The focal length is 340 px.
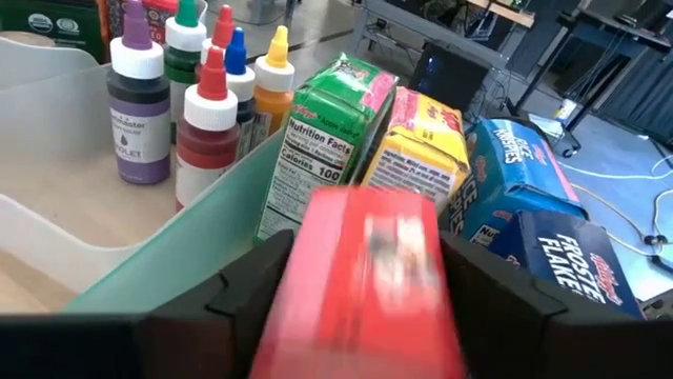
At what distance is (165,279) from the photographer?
0.531ft

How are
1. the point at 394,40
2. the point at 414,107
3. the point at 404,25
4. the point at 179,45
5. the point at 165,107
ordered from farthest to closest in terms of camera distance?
the point at 394,40 > the point at 404,25 > the point at 179,45 > the point at 165,107 > the point at 414,107

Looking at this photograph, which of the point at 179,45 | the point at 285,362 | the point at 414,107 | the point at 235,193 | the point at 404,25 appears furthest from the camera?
the point at 404,25

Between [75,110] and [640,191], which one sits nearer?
[75,110]

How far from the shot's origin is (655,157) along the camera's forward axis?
3458mm

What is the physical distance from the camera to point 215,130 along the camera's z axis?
0.184 m

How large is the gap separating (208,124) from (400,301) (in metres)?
0.147

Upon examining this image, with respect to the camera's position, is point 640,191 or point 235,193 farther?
point 640,191

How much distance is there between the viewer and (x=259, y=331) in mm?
72

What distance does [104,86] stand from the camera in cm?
22.9

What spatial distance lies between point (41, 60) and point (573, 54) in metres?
4.529

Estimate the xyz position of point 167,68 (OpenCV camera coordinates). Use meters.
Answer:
(-0.124, -0.087, 0.252)

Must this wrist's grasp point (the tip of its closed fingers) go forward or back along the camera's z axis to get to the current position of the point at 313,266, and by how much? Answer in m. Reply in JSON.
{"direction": "back", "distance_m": 0.030}

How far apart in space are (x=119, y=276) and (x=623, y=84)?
15.891 ft

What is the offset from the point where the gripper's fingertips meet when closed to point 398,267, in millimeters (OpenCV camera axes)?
(4, 0, -29)

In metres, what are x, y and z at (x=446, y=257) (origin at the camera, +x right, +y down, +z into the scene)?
(0.031, 0.019, 0.094)

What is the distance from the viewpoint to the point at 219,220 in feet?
0.621

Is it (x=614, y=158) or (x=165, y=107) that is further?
(x=614, y=158)

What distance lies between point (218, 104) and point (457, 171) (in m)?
0.124

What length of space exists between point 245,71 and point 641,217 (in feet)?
10.151

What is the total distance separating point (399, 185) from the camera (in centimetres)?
15.7

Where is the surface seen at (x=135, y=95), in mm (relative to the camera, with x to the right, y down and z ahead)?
(-119, -55, 203)

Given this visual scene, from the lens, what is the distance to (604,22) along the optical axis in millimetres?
2344

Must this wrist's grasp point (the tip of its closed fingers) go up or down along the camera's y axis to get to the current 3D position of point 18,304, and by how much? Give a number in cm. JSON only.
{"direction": "down", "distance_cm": 4.1}

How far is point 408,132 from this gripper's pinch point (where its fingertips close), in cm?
6.5

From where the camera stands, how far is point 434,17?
269.3 centimetres

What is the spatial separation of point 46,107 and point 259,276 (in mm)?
209
